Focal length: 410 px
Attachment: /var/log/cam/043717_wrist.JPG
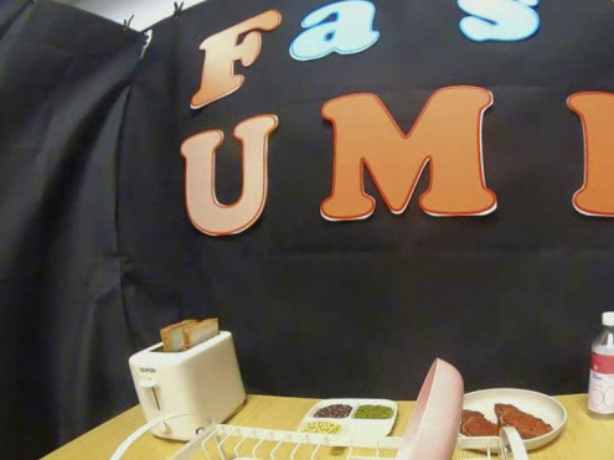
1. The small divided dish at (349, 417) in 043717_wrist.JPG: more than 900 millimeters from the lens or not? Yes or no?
No
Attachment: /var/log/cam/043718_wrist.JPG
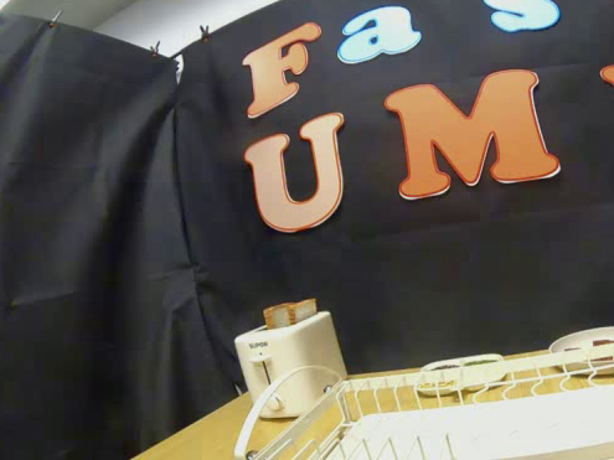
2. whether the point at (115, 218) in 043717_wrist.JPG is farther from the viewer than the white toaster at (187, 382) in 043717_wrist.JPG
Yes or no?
Yes
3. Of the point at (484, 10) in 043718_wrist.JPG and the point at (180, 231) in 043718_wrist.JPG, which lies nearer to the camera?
The point at (484, 10) in 043718_wrist.JPG is nearer.
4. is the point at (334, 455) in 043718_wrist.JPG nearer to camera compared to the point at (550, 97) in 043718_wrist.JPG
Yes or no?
Yes
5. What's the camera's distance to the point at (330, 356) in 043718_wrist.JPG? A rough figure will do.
662 millimeters, roughly.
